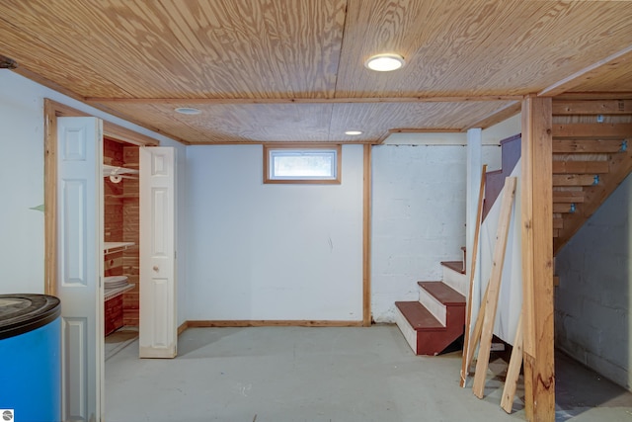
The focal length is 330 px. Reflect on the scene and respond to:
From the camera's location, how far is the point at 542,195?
2.13 m

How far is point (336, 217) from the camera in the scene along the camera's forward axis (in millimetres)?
3910

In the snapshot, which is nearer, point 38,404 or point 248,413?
point 38,404

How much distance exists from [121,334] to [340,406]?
2639 millimetres

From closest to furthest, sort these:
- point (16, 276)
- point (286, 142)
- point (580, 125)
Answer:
point (16, 276) → point (580, 125) → point (286, 142)

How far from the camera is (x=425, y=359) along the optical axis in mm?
3045

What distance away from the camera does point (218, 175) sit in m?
3.91

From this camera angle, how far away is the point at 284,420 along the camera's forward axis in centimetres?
217

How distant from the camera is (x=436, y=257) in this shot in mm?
3906

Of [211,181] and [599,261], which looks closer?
[599,261]

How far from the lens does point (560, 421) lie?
7.06ft

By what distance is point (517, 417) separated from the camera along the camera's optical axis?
2.20 m

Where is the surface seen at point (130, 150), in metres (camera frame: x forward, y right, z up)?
(3.81, -2.12, 0.69)

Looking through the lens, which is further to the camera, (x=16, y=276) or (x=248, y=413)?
(x=248, y=413)

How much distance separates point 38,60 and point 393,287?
3604mm

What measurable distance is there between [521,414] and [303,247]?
2.46 m

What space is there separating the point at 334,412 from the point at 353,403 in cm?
18

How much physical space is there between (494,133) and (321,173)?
200 centimetres

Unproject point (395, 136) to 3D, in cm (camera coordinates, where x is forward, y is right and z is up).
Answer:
(378, 90, 84)

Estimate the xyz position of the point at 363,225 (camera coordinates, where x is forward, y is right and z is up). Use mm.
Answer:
(3883, 558, -173)

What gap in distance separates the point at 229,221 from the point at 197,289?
87 cm

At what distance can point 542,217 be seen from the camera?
2.13 m

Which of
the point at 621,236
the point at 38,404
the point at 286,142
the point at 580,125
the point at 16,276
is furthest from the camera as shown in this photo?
the point at 286,142
